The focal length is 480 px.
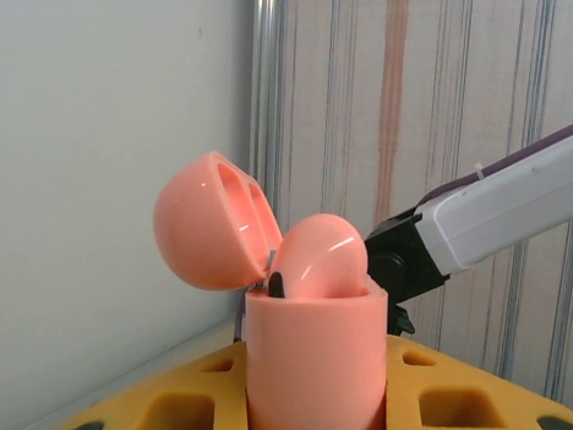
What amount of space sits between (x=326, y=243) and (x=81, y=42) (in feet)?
2.28

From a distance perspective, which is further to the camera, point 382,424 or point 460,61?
point 460,61

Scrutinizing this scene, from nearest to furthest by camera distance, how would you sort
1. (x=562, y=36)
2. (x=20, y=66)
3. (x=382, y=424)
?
(x=382, y=424), (x=20, y=66), (x=562, y=36)

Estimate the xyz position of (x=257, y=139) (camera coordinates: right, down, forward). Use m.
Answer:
(-0.055, -0.148, 0.925)

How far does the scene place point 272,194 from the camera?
946 millimetres

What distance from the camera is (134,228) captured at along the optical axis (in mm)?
795

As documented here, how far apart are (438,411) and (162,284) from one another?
838mm

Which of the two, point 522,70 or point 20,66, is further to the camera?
point 522,70

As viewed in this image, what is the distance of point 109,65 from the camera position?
69.9 centimetres

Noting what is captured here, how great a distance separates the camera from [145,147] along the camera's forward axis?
0.78 metres

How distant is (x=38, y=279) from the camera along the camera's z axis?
2.216 feet

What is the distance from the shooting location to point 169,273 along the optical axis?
0.88 metres

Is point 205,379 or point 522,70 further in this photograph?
point 522,70

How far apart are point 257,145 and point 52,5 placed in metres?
0.42

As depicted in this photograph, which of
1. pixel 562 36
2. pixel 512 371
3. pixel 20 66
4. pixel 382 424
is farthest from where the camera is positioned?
pixel 512 371

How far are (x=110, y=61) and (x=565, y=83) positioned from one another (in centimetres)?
65.9

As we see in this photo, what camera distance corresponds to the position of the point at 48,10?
0.61 metres

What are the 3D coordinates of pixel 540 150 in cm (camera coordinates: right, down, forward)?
(19.2, -4.9, 34.7)

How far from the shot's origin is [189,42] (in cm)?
81.5

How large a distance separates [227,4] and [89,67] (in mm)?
319

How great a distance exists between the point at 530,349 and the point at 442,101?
1.352 ft

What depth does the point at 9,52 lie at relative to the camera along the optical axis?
0.58m

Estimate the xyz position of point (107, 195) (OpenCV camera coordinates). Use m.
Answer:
(-0.273, -0.031, 0.741)
